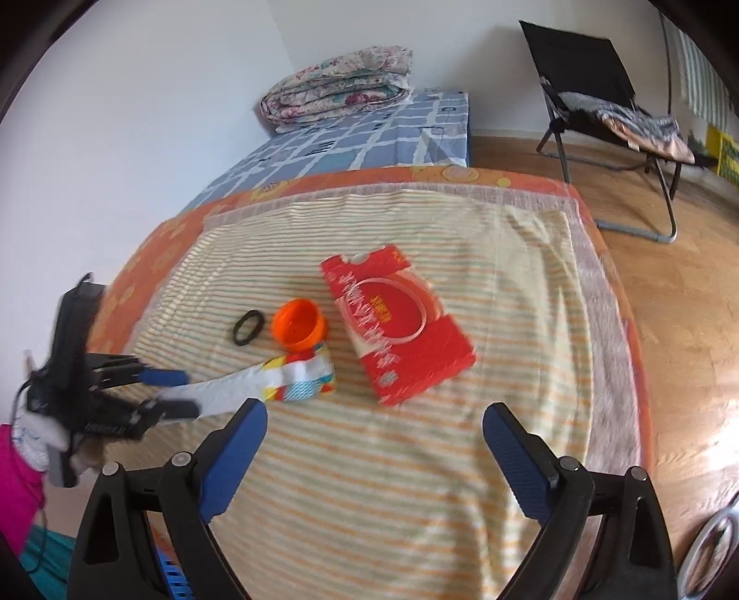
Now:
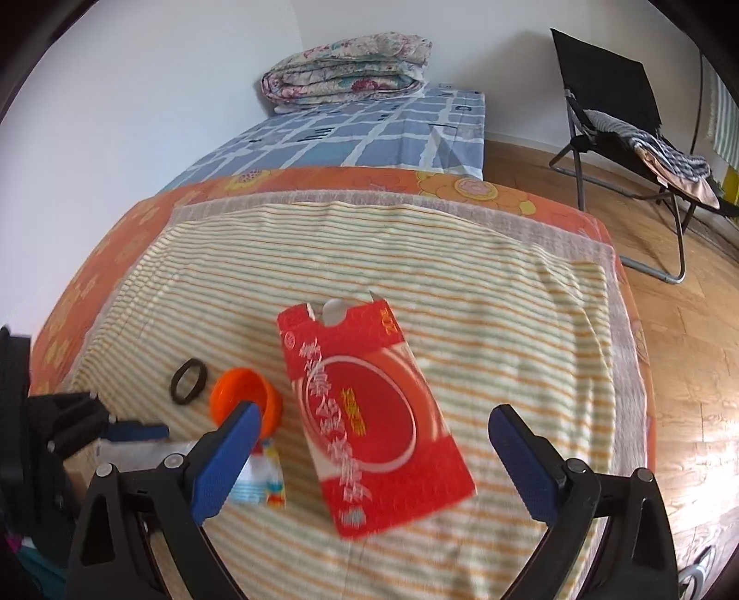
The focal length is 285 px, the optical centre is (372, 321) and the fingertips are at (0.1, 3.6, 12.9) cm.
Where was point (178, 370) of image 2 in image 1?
[237, 323]
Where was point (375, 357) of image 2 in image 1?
[393, 276]
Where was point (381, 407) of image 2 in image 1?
[400, 303]
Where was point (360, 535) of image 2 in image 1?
[394, 395]
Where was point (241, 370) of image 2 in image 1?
[296, 301]
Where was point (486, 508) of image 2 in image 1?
[489, 378]
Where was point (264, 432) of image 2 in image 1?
[316, 341]
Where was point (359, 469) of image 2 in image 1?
[389, 343]
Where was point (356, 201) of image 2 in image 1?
[365, 192]
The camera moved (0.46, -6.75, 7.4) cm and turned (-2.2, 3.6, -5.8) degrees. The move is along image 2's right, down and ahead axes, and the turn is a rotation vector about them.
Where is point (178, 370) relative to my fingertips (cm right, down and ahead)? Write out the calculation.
Same point in image 1: (237, 323)
Lens distortion: too large to triangulate
Depth ≈ 19.6 cm
Right of the camera ≈ -16.3 cm
Down from the camera ≈ 4.1 cm
From the fingertips = (right, down, depth) - fingertips = (-16.3, 4.1, 19.6) - (0.1, 3.6, 12.9) = (-16.4, 0.5, 6.7) cm
Between the fingers? no
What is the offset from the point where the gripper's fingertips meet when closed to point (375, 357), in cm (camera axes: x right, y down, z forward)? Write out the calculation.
Same point in image 1: (393, 276)
Lens distortion: small
Corrected for the turn = (393, 276) rotated by (2.2, -3.6, 5.8) degrees = (380, 266)
Disparity in y = 266 - 357 = -91 px
Pixels from centre = 266 - 321 = -55 px
Depth = (focal length × move down - pixels from centre × move ahead) / disparity = (285 × (-6.75) - (-55) × 7.4) / (-91) = (-1923.75 - (-407)) / (-91) = -1516.75 / (-91) = 16.7 cm
Right of the camera = (x - centre x) × depth / focal length = (375 - 372) × 16.7 / 285 = 0.2 cm
Down from the camera = (y - centre y) × depth / focal length = (357 - 321) × 16.7 / 285 = 2.1 cm
From the fingertips = (right, down, depth) - fingertips = (0.2, 2.1, 16.7) - (0.1, 3.6, 12.9) = (0.1, -1.5, 3.8) cm
Between the fingers? no
